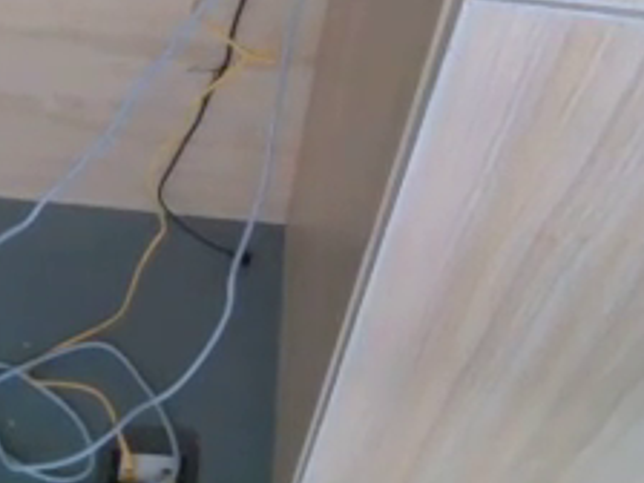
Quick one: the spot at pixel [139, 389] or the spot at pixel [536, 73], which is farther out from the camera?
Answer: spot at pixel [139, 389]
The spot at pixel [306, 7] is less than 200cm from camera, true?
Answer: Yes
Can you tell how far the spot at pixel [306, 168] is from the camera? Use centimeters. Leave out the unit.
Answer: 109.0
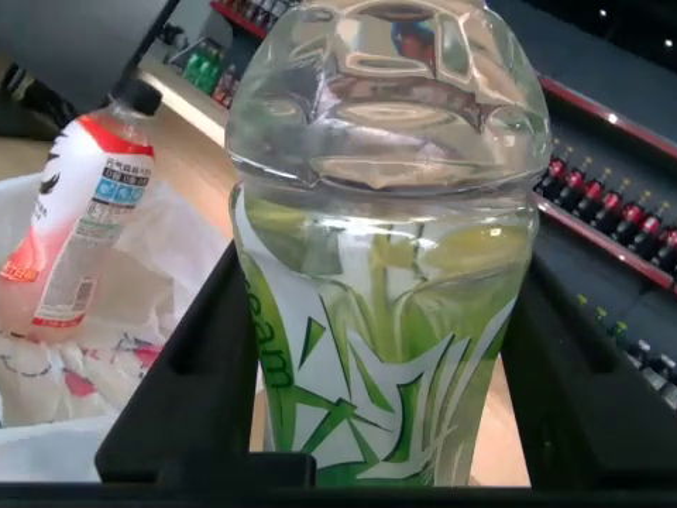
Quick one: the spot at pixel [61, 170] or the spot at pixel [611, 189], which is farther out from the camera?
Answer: spot at pixel [611, 189]
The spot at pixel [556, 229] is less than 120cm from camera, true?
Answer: No
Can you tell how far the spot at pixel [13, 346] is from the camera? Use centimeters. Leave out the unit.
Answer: 34.4
